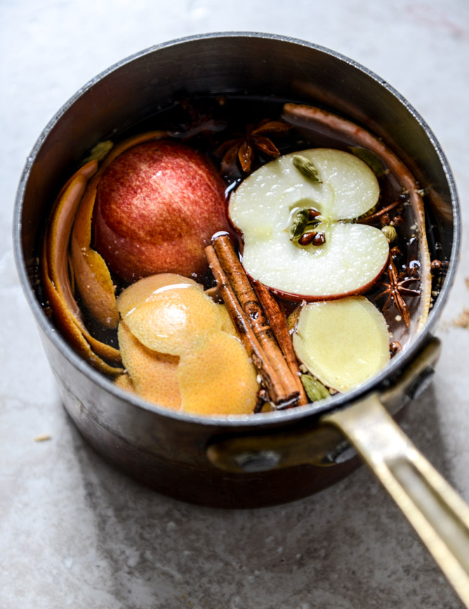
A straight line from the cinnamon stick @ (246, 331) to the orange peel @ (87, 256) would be 0.080m long.
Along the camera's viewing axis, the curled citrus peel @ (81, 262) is 0.484m out.
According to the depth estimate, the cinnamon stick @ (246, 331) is 0.470m from the camera.
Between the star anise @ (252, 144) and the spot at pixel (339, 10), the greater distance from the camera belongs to the spot at pixel (339, 10).
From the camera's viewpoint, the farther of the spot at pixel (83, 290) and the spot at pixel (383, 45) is the spot at pixel (383, 45).
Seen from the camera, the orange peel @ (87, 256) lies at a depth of 0.484m.
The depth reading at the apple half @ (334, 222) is 0.494m.
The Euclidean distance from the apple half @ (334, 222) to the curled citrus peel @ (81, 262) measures 0.117m.
